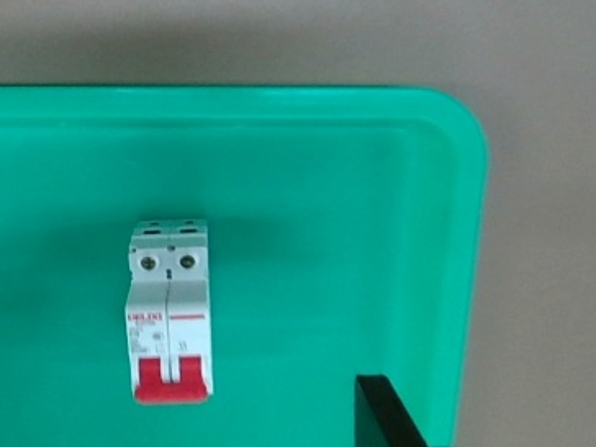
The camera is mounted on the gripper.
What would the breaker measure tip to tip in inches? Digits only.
3.4
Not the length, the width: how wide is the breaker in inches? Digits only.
1.3
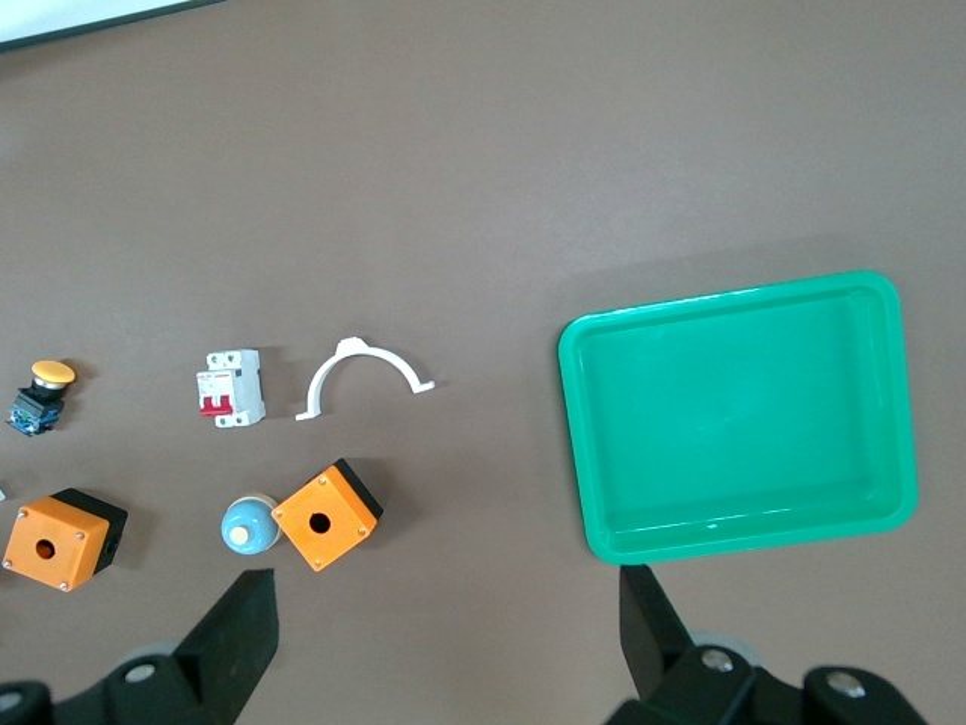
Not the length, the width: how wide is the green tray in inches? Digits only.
12.9
